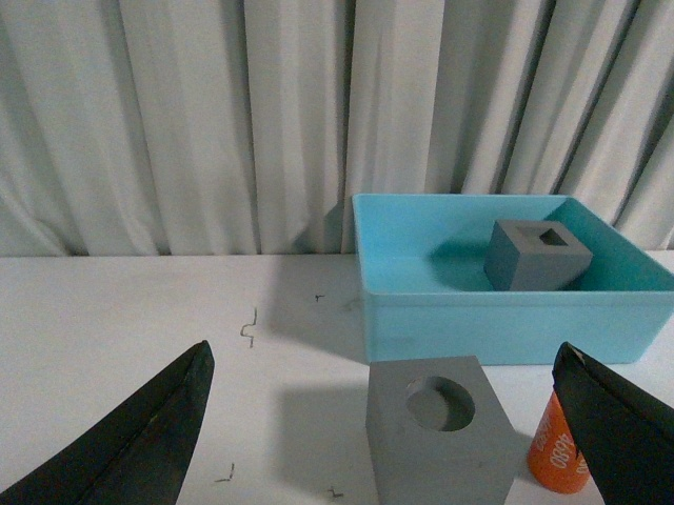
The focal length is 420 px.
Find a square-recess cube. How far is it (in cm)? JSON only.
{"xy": [532, 255], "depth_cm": 48.1}
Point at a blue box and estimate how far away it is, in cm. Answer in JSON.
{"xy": [427, 309], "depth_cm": 39.3}
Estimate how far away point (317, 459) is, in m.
0.355
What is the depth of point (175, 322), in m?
0.506
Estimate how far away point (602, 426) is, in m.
0.084
